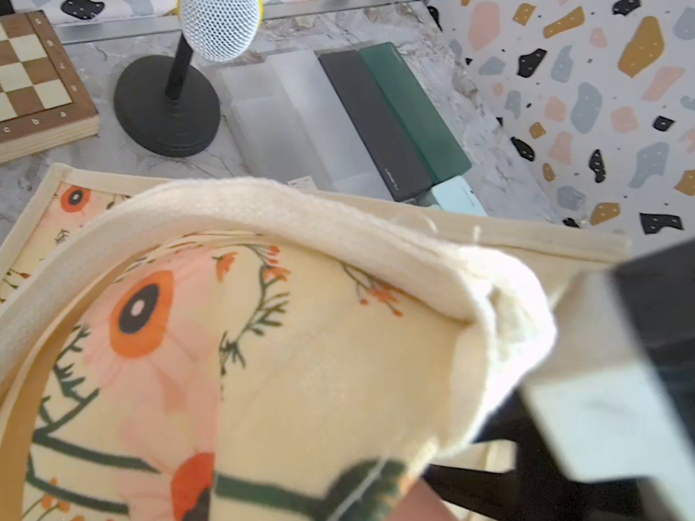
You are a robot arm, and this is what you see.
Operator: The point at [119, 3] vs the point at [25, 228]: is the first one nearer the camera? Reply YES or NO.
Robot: NO.
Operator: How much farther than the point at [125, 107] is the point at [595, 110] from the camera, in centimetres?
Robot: 32.3
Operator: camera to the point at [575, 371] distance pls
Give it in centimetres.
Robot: 8.9
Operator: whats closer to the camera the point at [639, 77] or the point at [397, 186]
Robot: point at [397, 186]
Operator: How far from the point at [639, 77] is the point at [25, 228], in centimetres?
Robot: 74.5
